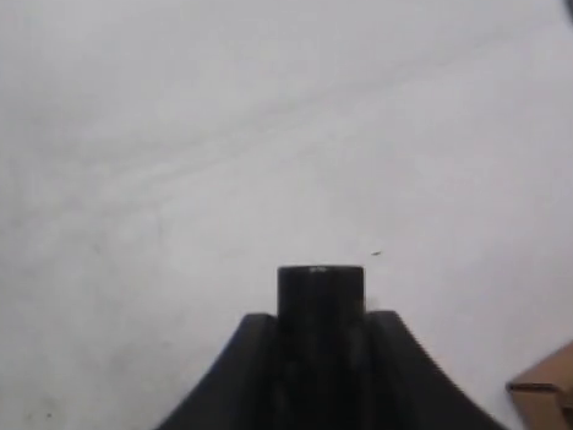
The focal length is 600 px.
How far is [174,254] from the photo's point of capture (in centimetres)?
31.6

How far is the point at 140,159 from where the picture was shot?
0.323 m

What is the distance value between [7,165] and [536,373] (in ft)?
0.980

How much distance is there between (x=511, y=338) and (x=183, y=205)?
0.665 ft

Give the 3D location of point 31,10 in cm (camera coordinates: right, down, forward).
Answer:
(-13.6, -11.0, 32.7)

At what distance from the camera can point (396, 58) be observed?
0.376 meters

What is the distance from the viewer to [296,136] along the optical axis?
1.141ft

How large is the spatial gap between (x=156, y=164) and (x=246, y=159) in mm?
49

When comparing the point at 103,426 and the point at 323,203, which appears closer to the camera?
the point at 103,426

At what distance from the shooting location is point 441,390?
0.284ft

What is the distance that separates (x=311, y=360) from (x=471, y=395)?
10.08 inches

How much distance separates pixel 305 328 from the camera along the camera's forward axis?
0.359ft

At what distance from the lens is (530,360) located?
0.346 meters

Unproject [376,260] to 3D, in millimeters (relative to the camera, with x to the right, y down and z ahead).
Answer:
(51, 26, 341)

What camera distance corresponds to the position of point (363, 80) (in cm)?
36.7

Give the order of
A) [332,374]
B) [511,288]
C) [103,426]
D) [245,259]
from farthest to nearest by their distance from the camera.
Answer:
[511,288] > [245,259] > [103,426] > [332,374]

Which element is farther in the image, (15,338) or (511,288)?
(511,288)
